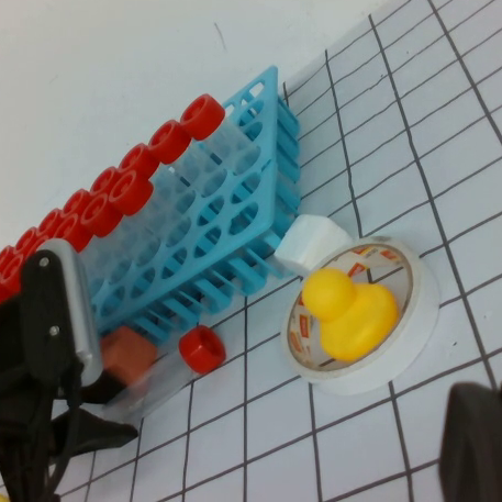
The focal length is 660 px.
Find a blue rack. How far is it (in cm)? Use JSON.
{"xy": [235, 226], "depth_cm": 42.8}
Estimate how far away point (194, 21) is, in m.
0.57
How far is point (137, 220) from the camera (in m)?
0.45
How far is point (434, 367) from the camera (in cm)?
31.5
